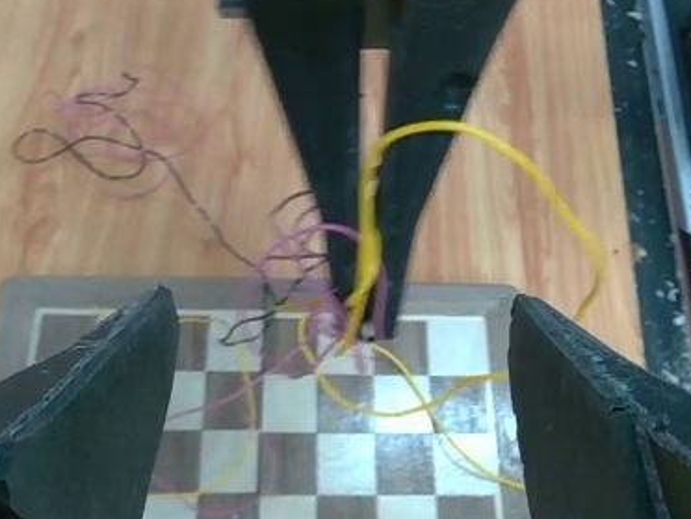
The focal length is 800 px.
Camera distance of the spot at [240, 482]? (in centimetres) 40.1 centimetres
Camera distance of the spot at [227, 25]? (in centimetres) 55.3 centimetres
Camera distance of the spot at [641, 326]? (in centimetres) 49.1 centimetres
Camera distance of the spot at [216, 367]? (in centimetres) 42.4 centimetres
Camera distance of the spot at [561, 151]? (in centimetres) 52.8 centimetres
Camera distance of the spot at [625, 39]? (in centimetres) 58.9 centimetres
